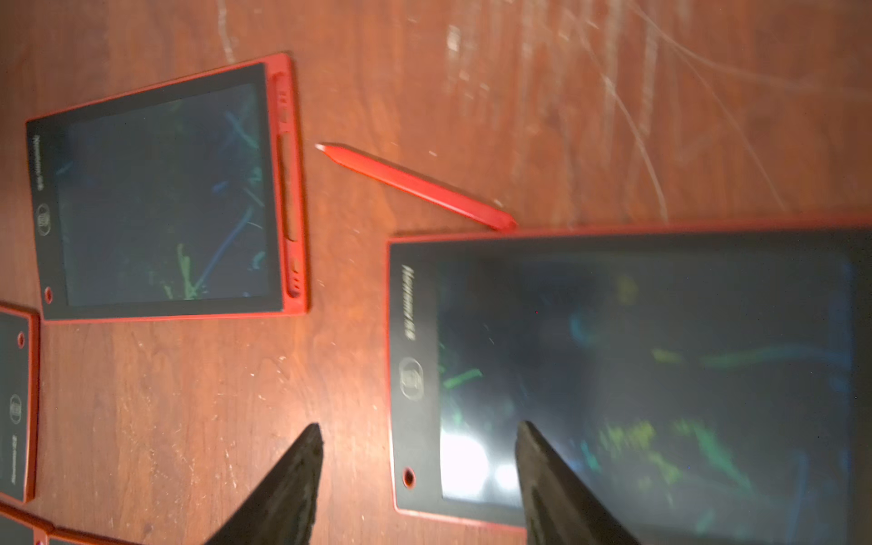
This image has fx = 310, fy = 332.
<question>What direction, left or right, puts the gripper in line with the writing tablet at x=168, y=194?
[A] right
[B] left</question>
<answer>[B] left</answer>
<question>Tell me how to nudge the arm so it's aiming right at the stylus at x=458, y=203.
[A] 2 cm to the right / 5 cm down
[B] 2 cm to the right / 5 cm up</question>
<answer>[B] 2 cm to the right / 5 cm up</answer>
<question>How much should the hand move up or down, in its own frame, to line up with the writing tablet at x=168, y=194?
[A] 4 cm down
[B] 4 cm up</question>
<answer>[B] 4 cm up</answer>
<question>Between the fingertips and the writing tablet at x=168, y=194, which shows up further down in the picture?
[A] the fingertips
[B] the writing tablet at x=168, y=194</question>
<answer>[A] the fingertips</answer>
